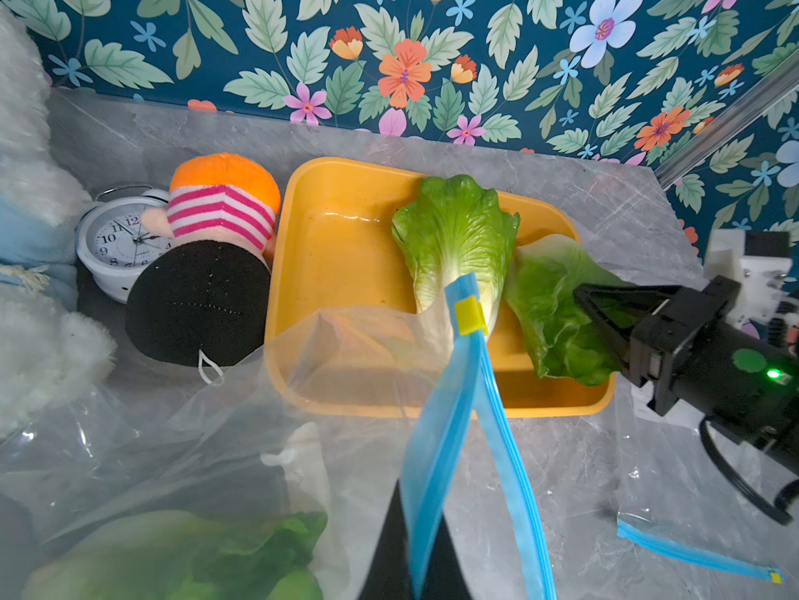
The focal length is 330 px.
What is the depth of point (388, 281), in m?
0.40
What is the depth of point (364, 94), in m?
0.46
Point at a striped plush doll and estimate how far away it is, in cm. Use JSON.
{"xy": [217, 208], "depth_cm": 27.4}
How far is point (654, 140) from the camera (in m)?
0.63
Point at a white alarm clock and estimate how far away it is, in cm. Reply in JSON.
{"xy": [113, 238], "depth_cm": 28.8}
